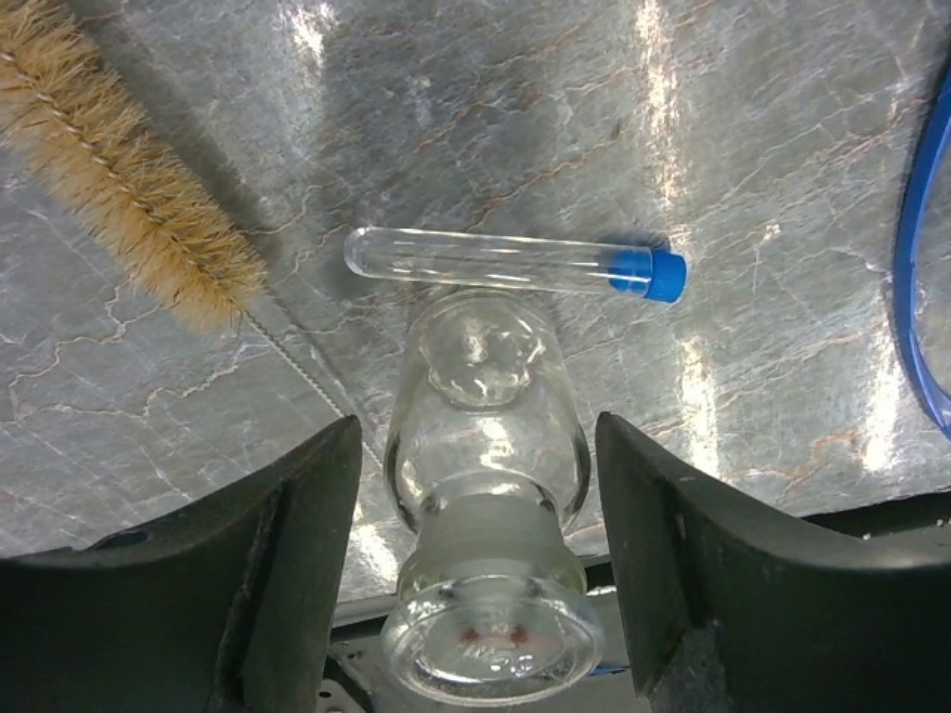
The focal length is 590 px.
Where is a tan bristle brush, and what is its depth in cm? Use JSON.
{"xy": [75, 122], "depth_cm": 11.2}
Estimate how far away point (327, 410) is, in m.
0.181
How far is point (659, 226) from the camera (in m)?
0.149
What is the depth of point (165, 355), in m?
0.168
